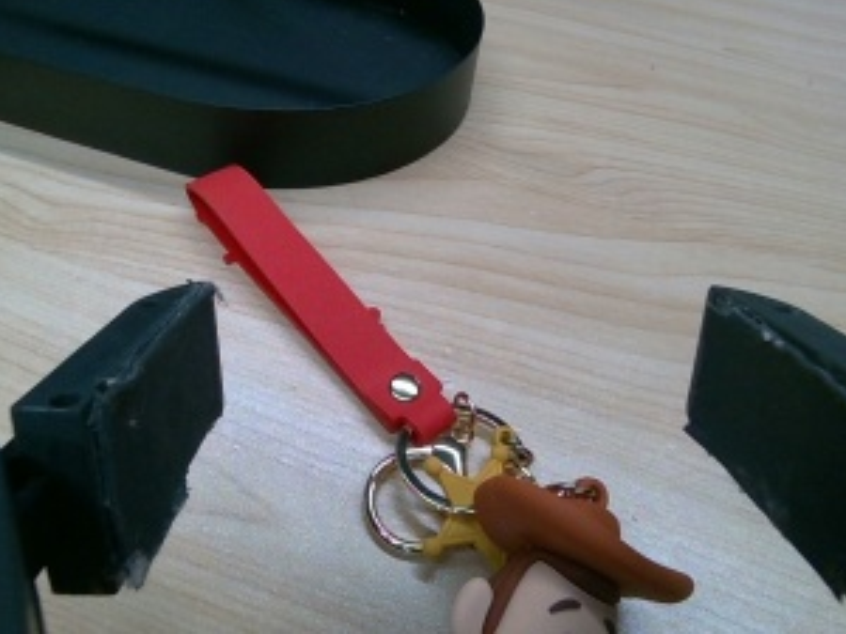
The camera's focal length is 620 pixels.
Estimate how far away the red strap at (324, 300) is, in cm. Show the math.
Actual size ≈ 1.7 cm
Opposite edges: (298, 325), (344, 283)
Apparent size = sqrt((344 - 298)^2 + (325 - 283)^2) = 62 px
Depth = focal length * actual size / apparent size = 620 * 1.7 / 62 = 17.0 cm
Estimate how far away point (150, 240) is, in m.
0.183
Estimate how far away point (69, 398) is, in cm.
6.4
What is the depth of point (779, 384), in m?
0.076
